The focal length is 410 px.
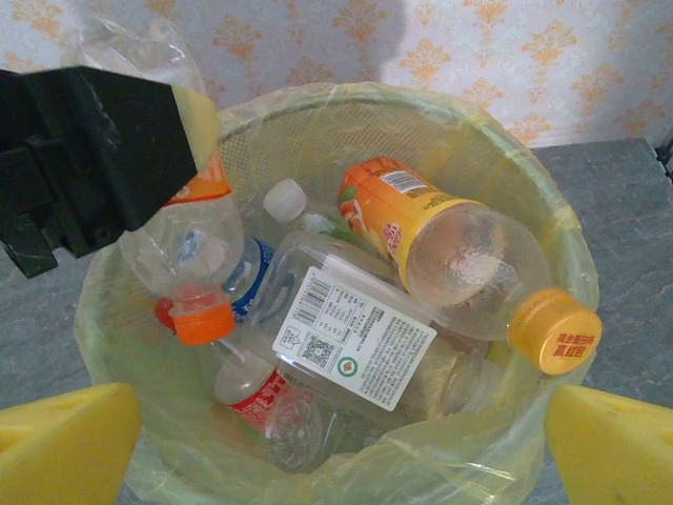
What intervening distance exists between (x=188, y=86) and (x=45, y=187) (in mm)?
65

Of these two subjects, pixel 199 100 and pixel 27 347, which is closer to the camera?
pixel 199 100

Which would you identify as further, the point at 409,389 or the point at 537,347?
the point at 409,389

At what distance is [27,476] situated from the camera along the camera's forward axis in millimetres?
63

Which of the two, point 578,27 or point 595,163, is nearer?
point 578,27

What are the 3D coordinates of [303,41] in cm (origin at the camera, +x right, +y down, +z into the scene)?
(-4.4, -24.2, 47.6)

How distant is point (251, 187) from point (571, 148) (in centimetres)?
48.5

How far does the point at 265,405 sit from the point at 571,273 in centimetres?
21.1

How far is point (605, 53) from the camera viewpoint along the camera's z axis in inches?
18.73

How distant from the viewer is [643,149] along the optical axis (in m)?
0.563

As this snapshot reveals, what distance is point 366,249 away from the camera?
29.6 cm

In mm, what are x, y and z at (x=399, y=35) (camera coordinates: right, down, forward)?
(66, -244, 466)

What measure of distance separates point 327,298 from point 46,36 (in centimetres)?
49.6

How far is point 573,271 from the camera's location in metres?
0.189

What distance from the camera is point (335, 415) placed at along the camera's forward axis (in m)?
0.261

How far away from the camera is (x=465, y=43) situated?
472 mm

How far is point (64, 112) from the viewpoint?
0.137m

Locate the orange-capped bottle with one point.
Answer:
(195, 247)
